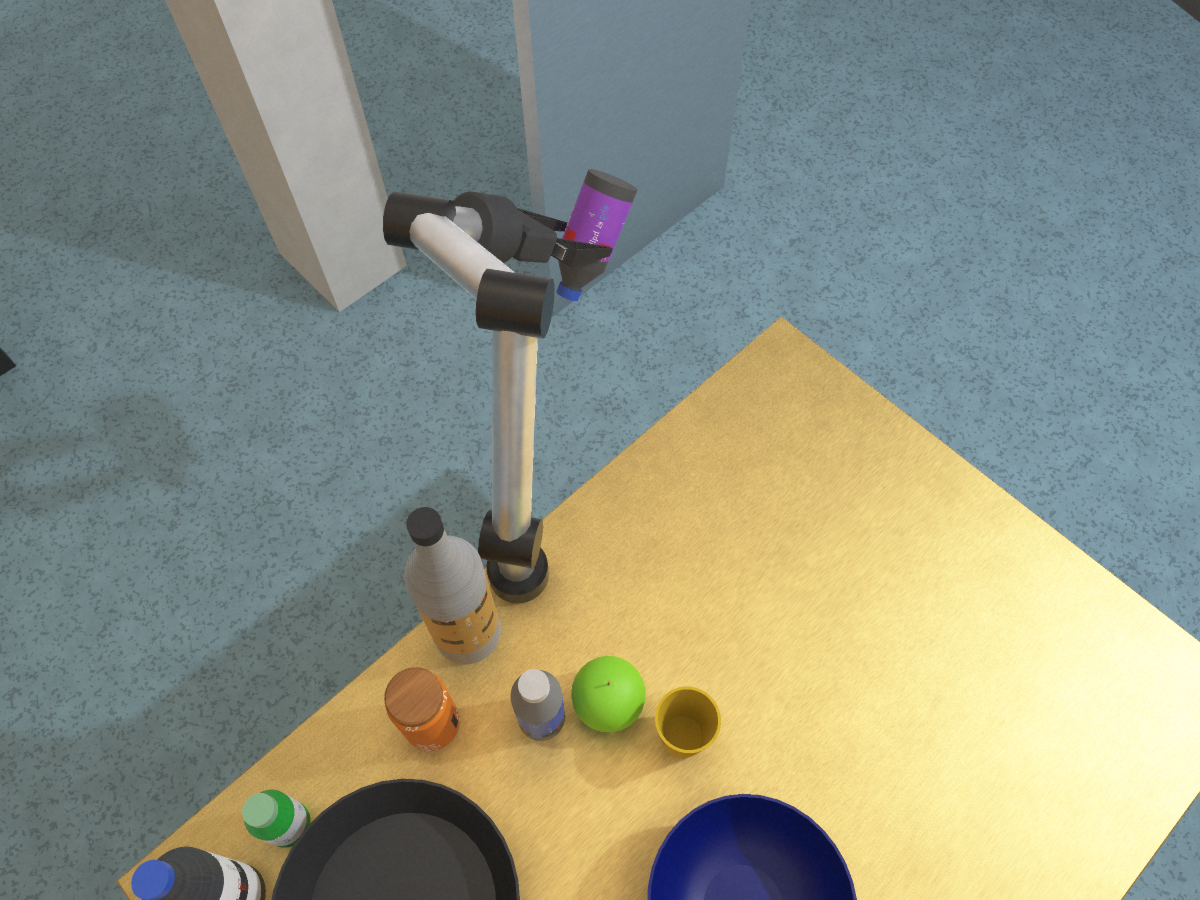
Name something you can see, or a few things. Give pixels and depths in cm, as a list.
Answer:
- jar [422, 709]: 94.3 cm

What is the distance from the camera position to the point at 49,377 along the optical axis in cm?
198.9

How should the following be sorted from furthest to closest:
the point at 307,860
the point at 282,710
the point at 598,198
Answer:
the point at 282,710 > the point at 598,198 > the point at 307,860

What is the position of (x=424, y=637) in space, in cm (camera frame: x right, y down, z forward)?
(-19.9, 21.3, 110.2)

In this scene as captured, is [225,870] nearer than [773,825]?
Yes

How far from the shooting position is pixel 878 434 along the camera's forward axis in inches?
48.19

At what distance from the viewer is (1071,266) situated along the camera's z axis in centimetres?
210.9

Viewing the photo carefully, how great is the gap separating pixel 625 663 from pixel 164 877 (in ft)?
1.523

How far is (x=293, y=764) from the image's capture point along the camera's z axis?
40.80 inches

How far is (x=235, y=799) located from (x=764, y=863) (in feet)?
1.812

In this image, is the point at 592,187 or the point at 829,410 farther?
the point at 829,410

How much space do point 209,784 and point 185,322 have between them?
0.963m

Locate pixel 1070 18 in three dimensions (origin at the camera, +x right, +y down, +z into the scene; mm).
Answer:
(1206, -1106, 2491)

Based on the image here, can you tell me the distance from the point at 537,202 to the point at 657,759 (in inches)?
42.68

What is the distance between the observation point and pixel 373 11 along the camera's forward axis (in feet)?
8.272

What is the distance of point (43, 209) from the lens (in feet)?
7.235

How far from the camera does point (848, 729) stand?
1.050m

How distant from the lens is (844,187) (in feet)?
7.289
